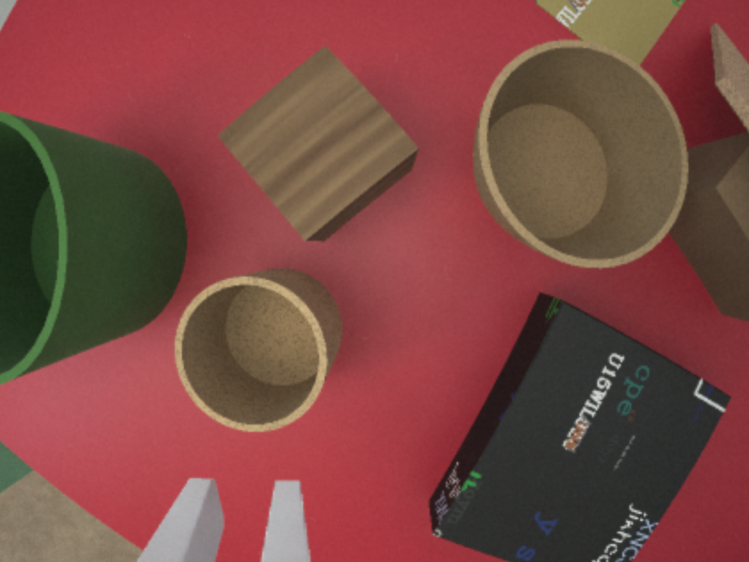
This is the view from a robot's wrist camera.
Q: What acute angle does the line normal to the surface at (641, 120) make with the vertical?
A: 83 deg
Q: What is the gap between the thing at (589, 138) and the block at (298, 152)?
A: 2 centimetres
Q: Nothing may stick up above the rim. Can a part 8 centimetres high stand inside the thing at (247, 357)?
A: nope
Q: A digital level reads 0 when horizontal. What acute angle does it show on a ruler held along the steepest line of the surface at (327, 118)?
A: 0 deg
